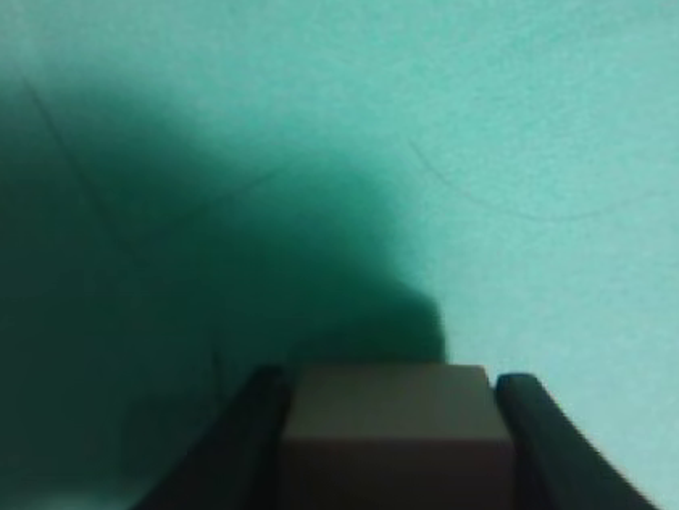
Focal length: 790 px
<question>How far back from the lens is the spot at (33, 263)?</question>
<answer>Roughly 12.0 centimetres.</answer>
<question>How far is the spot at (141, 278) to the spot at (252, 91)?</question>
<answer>Around 3.3 centimetres, point to point.</answer>
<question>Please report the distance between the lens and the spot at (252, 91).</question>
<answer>Approximately 12.2 centimetres.</answer>
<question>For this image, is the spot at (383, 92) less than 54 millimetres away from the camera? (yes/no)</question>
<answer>no</answer>
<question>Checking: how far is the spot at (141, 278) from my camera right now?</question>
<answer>Roughly 12.4 centimetres from the viewpoint.</answer>
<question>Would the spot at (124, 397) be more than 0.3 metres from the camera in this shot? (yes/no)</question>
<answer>no</answer>
